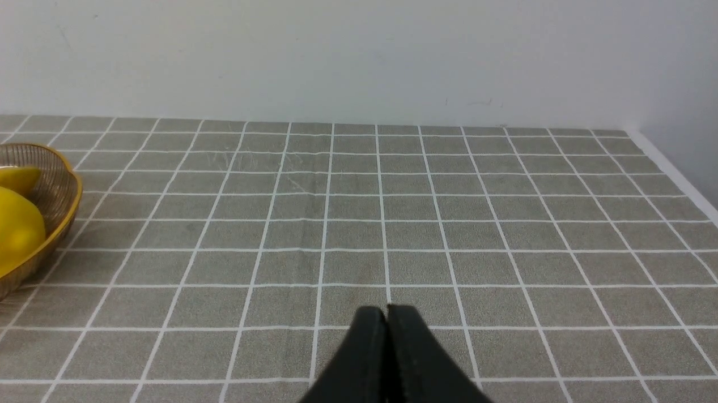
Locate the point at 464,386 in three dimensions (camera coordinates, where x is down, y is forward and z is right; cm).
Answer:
(2.9, 7.9, 1.6)

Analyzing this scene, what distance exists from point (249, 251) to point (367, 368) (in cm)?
31.5

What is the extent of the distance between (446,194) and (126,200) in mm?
278

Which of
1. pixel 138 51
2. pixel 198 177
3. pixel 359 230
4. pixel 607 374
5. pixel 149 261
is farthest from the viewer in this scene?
pixel 138 51

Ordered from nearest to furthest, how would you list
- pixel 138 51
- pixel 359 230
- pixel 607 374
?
pixel 607 374 < pixel 359 230 < pixel 138 51

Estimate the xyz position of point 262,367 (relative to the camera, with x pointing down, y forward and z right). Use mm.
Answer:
(97, 301, -56)

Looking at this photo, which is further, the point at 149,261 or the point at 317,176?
the point at 317,176

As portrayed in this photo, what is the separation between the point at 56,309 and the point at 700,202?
1.718 feet

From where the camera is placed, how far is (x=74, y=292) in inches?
13.75

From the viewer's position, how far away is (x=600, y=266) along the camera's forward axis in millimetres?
386

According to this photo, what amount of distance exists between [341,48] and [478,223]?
233 mm

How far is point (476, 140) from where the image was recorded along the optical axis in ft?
1.819

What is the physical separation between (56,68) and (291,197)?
1.000ft

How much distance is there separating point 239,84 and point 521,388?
41.3 centimetres

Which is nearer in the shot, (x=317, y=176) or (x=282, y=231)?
(x=282, y=231)

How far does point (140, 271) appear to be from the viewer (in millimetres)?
368

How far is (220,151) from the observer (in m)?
0.517

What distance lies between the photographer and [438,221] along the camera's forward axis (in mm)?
428

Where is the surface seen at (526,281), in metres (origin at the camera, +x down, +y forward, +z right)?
(0.058, 0.368, 0.121)

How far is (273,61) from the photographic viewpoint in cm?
53.9

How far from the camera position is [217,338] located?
0.318 meters

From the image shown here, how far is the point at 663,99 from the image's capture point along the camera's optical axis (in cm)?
56.3
